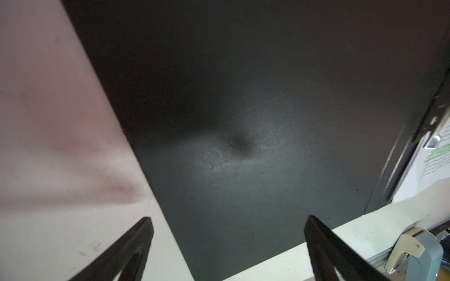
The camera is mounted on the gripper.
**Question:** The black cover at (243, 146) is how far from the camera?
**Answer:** ~10.6 centimeters

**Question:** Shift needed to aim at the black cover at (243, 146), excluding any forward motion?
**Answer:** 1.3 centimeters right, 3.6 centimeters up

